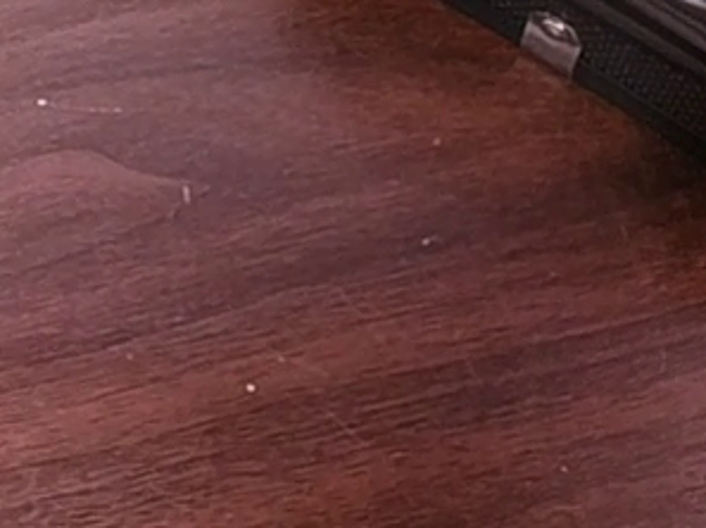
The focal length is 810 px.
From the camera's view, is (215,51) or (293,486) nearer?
(293,486)

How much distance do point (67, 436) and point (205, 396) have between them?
1.01 inches

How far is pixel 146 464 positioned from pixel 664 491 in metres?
0.086

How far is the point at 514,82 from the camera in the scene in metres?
0.146

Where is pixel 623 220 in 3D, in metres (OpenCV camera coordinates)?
(0.048, -0.008, 0.137)

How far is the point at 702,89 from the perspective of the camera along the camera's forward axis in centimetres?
12.0

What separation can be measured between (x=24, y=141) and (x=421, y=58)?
0.078 m

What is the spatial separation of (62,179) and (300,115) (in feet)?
0.152

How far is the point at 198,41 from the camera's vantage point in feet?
0.497

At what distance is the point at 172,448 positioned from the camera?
12.9cm

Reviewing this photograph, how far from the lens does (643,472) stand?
0.407 feet

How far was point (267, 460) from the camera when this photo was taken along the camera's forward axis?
5.05 inches

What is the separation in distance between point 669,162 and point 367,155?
56 millimetres

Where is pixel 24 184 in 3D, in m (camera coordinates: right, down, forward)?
(-0.062, -0.015, 0.145)

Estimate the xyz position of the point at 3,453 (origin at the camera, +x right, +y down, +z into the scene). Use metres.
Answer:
(-0.061, 0.033, 0.130)

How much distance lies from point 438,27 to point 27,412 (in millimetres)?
104

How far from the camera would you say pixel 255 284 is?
13.7 cm

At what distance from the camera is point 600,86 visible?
140 mm

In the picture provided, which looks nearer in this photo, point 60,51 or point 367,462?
point 367,462

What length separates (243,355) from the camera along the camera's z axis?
0.437ft
